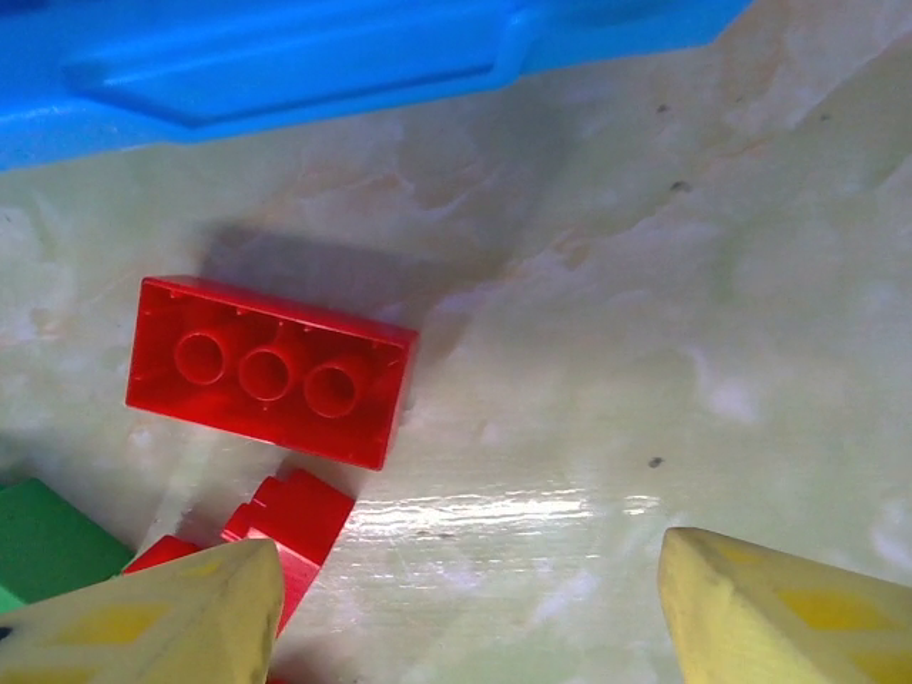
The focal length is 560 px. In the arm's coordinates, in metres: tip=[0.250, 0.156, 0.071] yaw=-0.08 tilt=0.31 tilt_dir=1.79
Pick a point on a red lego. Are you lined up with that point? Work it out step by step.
Red lego: at (272, 371)
Where the gripper would land: (489, 446)
Error right in the image ≈ -0.050 m
Error up in the image ≈ 0.025 m
Image right, in the arm's axes = (cos(yaw), sin(yaw)) = (cos(-0.08), sin(-0.08)) = (0.997, -0.080)
Image up, in the arm's axes = (-sin(yaw), cos(yaw)) = (0.080, 0.997)
Move = error right × image right + error up × image up = -0.050 × (0.997, -0.080) + 0.025 × (0.080, 0.997) = (-0.048, 0.029) m
New position = tip + move = (0.250, 0.156) + (-0.048, 0.029) = (0.202, 0.185) m
Distance to move = √((-0.048)² + 0.029²) = 0.056 m
Lined up (within 0.02 m)? 0.056 ≥ 0.02, so no
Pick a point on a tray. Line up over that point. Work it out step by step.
Tray: at (287, 73)
Where the gripper would land: (489, 446)
Error right in the image ≈ -0.032 m
Error up in the image ≈ 0.084 m
Image right, in the arm's axes = (cos(yaw), sin(yaw)) = (cos(-0.08), sin(-0.08)) = (0.997, -0.080)
Image up, in the arm's axes = (-sin(yaw), cos(yaw)) = (0.080, 0.997)
Move = error right × image right + error up × image up = -0.032 × (0.997, -0.080) + 0.084 × (0.080, 0.997) = (-0.025, 0.086) m
New position = tip + move = (0.250, 0.156) + (-0.025, 0.086) = (0.225, 0.242) m
Distance to move = √((-0.025)² + 0.086²) = 0.090 m
Already lined up (within 0.02 m)? 0.090 ≥ 0.02, so no
